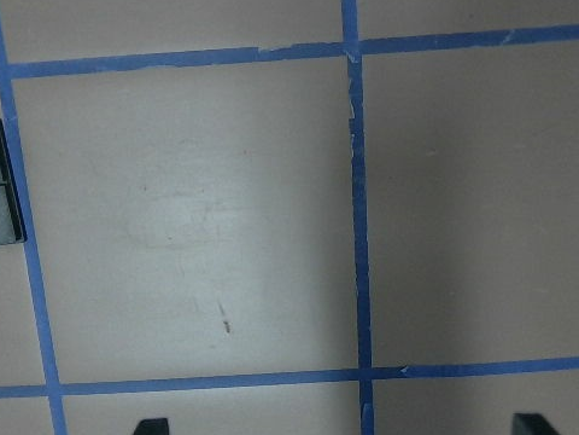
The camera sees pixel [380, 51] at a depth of 38.1 cm.
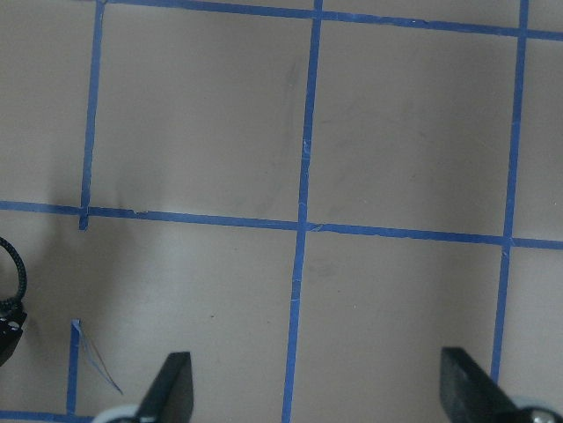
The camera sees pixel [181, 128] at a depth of 46.0 cm.
